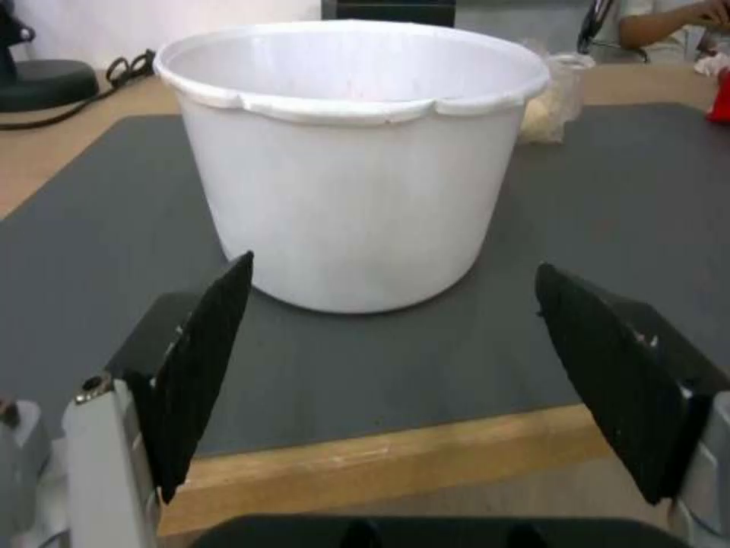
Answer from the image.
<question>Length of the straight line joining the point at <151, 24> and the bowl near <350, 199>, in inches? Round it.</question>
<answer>27 in.</answer>
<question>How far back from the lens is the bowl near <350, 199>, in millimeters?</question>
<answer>168 mm.</answer>
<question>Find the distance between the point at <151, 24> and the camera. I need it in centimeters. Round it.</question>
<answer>65 cm.</answer>
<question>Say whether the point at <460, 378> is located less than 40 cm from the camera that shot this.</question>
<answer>Yes.</answer>
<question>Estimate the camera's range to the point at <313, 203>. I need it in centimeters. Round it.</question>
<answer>17 cm.</answer>
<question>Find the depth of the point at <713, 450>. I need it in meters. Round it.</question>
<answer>0.08 m.</answer>
